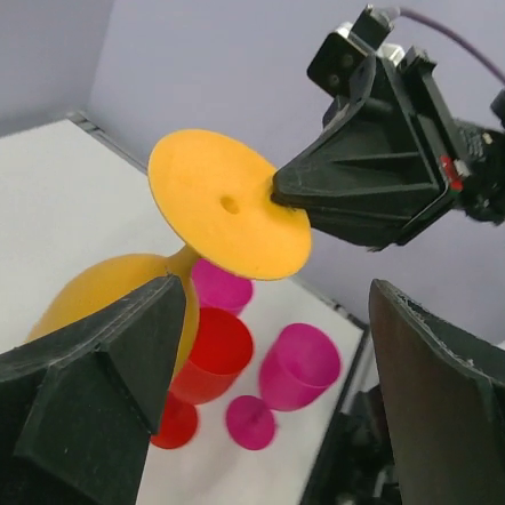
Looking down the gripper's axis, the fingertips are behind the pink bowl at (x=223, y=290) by 191 millimeters.
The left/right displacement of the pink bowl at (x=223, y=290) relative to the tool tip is 72 millimeters to the left.
